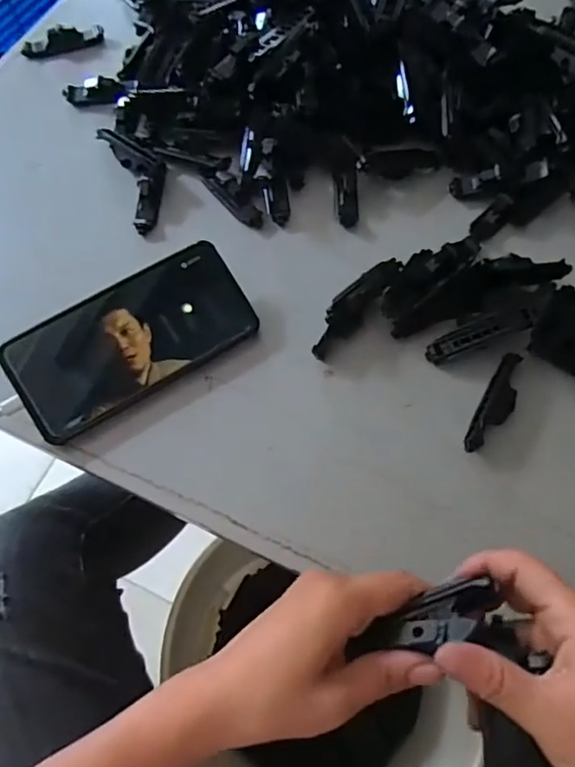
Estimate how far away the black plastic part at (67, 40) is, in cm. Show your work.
Opposite edges: (20, 51), (104, 30)
True size ~ 8.4 cm
Apparent size = sqrt((104 - 20)**2 + (51 - 30)**2) = 87 px
Focal length ~ 560 px
Depth = focal length * true size / apparent size = 560 * 8.4 / 87 = 54.1 cm
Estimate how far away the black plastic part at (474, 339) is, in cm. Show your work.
Opposite edges: (425, 355), (535, 312)
True size ~ 8.5 cm
Apparent size = sqrt((535 - 425)**2 + (355 - 312)**2) = 118 px
Depth = focal length * true size / apparent size = 560 * 8.5 / 118 = 40.3 cm
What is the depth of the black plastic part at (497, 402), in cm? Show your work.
Opposite edges: (518, 354), (471, 452)
True size ~ 7.5 cm
Apparent size = sqrt((518 - 471)**2 + (452 - 354)**2) = 109 px
Depth = focal length * true size / apparent size = 560 * 7.5 / 109 = 38.5 cm
